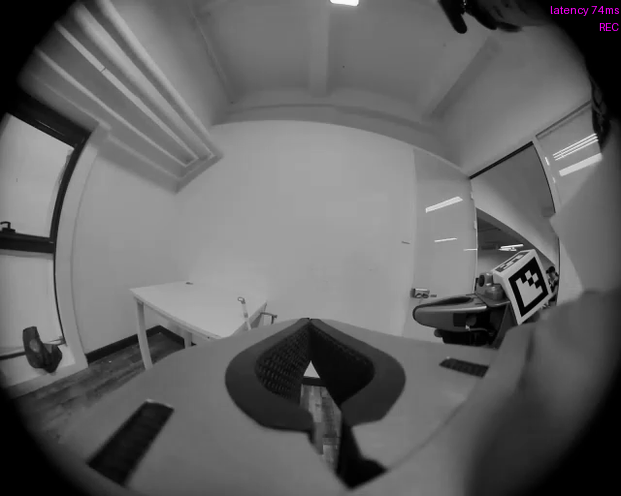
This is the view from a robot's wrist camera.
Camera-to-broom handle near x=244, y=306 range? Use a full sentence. By my estimate, the broom handle near x=244, y=306 is 28.4 in from the camera.
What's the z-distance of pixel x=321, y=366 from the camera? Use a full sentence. Pixel x=321, y=366 is at a depth of 3.5 in.
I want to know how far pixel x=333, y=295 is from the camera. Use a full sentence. Along the camera's viewing axis, pixel x=333, y=295 is 44.8 in out.
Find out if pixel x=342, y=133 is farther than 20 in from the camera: Yes
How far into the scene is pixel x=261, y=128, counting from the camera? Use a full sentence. In camera coordinates, pixel x=261, y=128 has a depth of 49.3 in.
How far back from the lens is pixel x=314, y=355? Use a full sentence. The z-distance from the camera to pixel x=314, y=355 is 3.8 in.
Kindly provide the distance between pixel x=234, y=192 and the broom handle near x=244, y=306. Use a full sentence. The distance from pixel x=234, y=192 to the broom handle near x=244, y=306 is 40.0 in.
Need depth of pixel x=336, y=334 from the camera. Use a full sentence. The depth of pixel x=336, y=334 is 3.3 in.
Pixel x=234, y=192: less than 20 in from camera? No
